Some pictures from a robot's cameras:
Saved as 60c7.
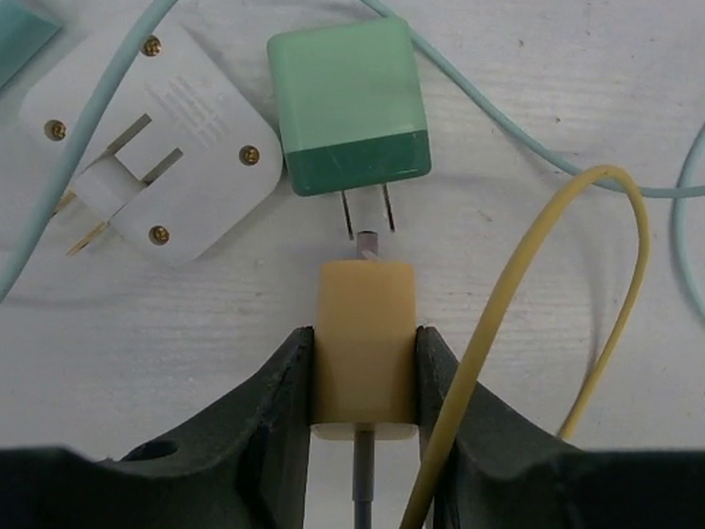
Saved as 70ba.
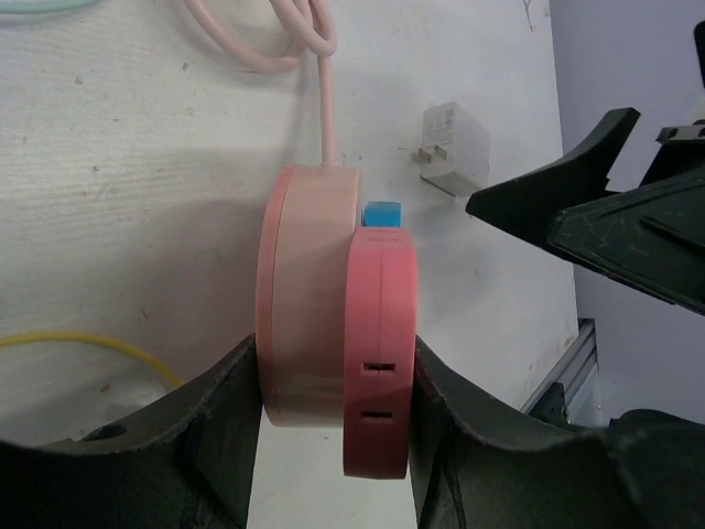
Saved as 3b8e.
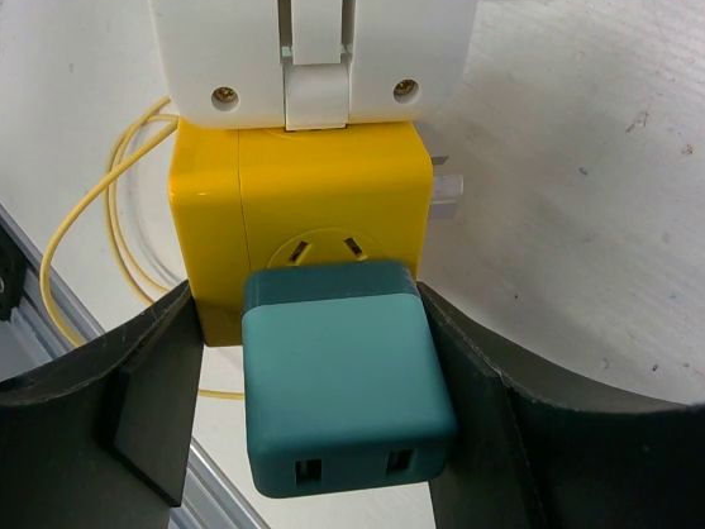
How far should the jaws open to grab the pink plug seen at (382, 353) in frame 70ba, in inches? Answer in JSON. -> {"estimate_in": 0.7}
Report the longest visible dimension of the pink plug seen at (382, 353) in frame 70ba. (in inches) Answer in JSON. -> {"estimate_in": 2.8}
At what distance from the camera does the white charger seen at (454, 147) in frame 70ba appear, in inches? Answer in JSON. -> {"estimate_in": 12.0}
